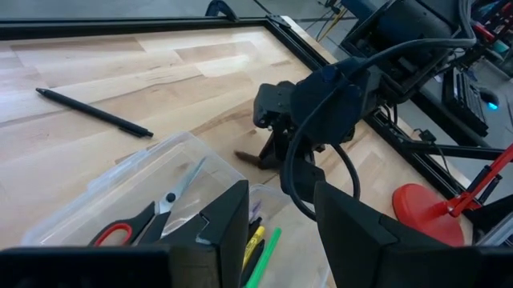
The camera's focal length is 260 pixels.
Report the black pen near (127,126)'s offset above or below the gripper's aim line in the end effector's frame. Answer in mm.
down 37
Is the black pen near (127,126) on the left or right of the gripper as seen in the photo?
left
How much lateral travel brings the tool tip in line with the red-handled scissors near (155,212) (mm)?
left 129
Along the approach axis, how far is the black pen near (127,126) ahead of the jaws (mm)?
237
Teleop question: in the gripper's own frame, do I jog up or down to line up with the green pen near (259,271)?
down
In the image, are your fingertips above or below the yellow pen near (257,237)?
above
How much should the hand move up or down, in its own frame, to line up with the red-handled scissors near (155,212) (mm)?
down 117
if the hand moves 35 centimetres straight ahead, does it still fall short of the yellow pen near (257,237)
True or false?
false
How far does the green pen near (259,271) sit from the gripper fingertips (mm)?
231
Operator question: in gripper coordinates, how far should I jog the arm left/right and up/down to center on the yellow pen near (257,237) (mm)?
left 12, down 157
